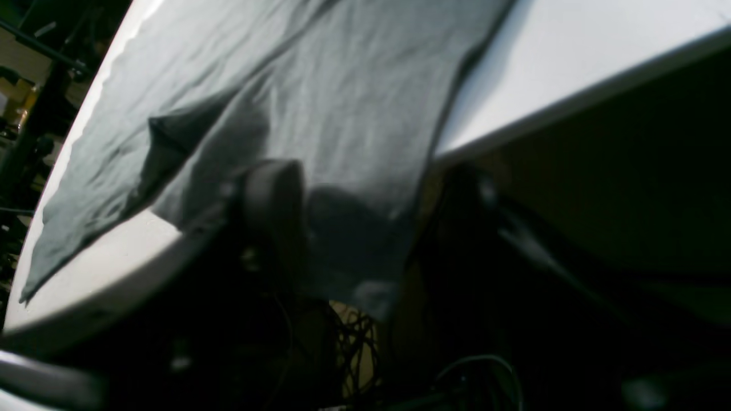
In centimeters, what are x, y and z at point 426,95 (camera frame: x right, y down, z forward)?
(1.8, -3.3, 9.4)

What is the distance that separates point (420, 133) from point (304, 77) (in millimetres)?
76

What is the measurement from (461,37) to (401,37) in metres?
0.025

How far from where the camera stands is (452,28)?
0.098 meters

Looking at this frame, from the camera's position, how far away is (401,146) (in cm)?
9.4

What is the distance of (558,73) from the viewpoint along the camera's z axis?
0.250 feet

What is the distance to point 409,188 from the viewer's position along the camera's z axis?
8.9cm

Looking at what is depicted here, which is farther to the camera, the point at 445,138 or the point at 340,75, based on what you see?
the point at 340,75

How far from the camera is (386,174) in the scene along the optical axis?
93 mm

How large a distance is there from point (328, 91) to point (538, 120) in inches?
3.11

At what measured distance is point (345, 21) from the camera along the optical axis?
0.448ft

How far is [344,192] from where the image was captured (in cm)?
9.9

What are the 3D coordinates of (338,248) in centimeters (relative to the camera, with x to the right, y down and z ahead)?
(-0.8, 1.3, 9.4)

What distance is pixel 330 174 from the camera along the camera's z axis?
0.346 ft

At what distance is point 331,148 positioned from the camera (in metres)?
0.112

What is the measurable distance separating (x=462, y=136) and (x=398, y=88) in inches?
1.20

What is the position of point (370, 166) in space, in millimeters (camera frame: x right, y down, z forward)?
(1, -12, 98)

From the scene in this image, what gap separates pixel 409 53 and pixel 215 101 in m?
0.118

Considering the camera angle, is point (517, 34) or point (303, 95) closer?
point (517, 34)

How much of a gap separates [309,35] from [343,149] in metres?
0.081
